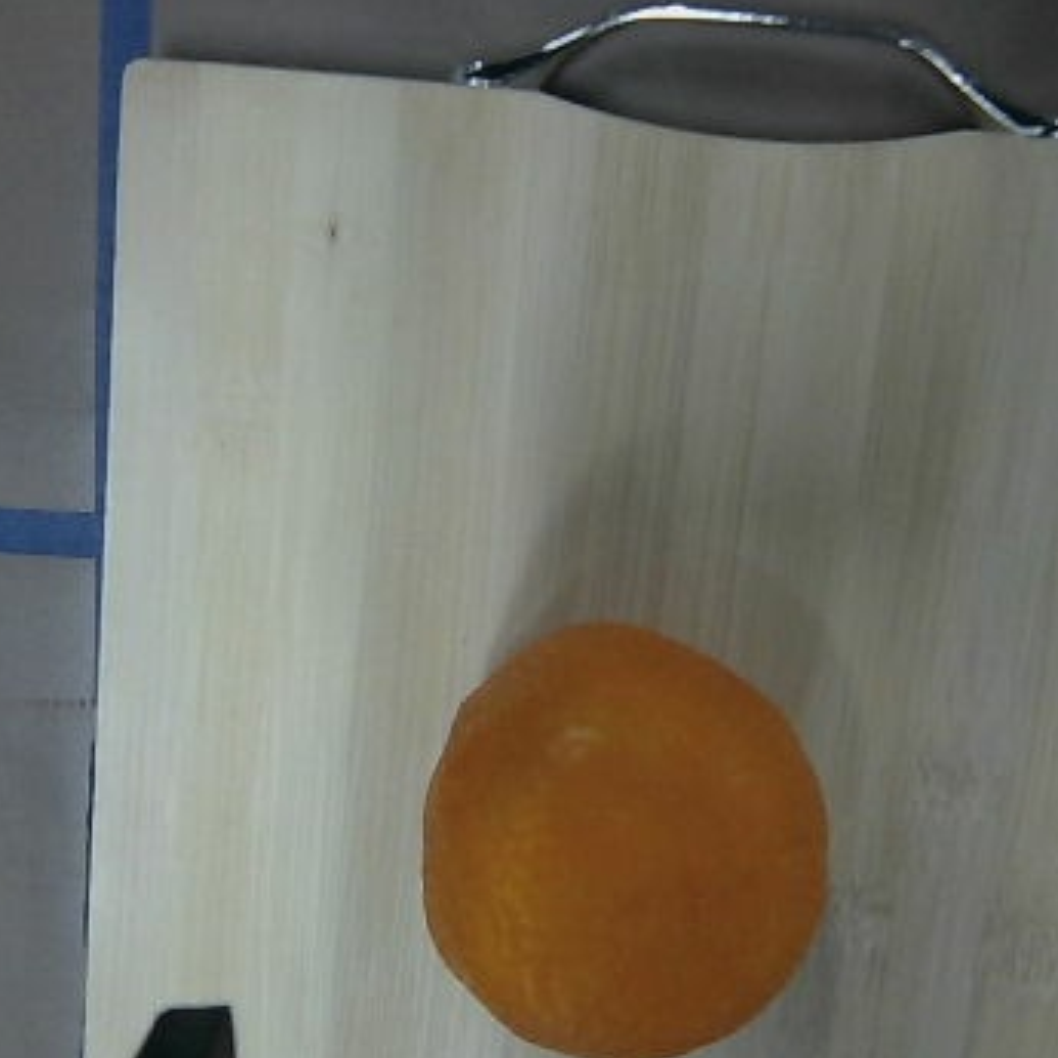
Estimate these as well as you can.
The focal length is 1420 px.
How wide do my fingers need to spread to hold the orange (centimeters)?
Around 6.8 cm across.
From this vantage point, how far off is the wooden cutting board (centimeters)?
That's 27.6 cm.
